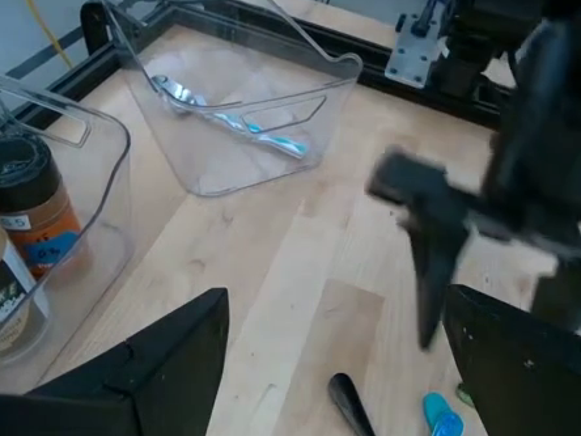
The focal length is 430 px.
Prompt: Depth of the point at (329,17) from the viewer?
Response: 61.3 centimetres

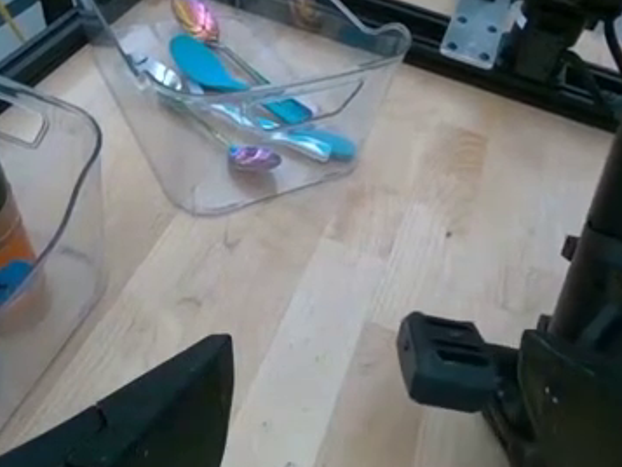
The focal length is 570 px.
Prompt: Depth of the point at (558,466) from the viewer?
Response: 9.0 centimetres

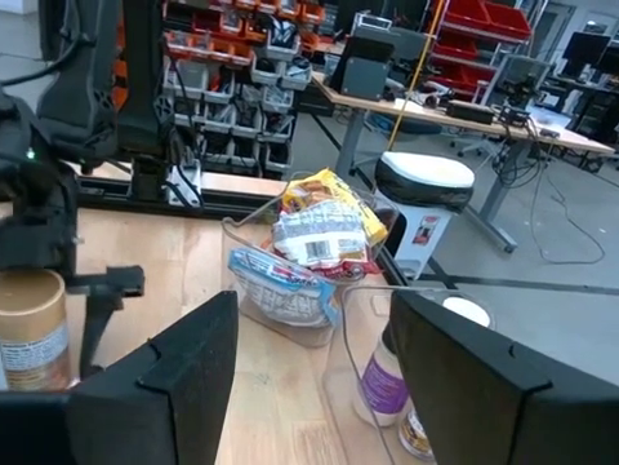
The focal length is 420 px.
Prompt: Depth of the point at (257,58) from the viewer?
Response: 218.7 centimetres

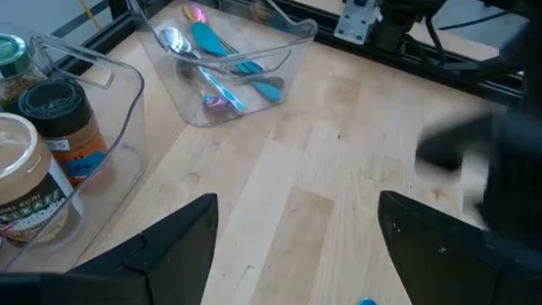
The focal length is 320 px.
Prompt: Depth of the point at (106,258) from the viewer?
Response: 6.2 centimetres

